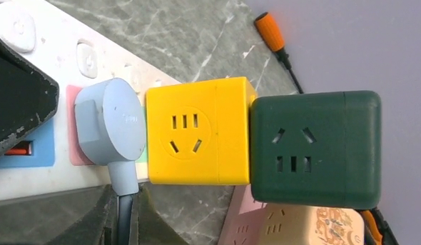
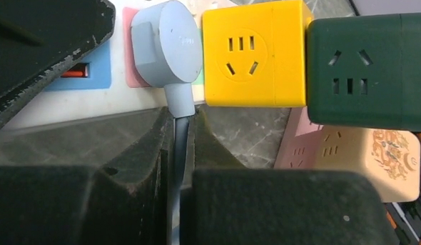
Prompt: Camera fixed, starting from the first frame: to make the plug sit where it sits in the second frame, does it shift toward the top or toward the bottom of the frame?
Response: Toward the top.

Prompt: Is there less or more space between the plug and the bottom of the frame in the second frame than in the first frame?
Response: More.

